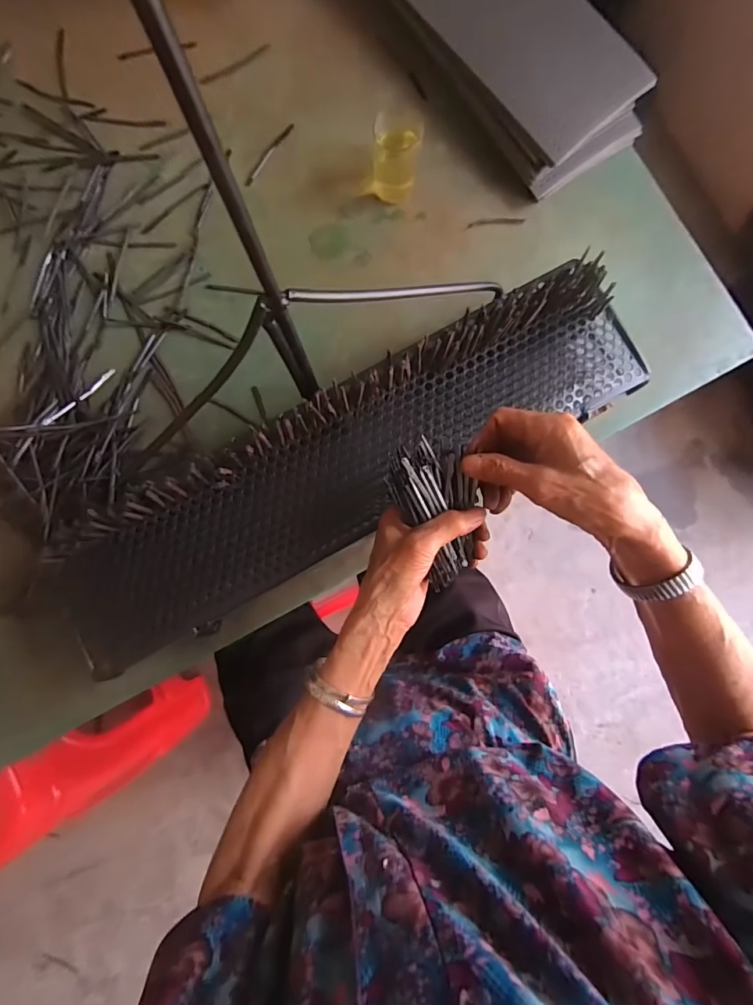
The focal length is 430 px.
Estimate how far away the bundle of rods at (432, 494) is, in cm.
37.2
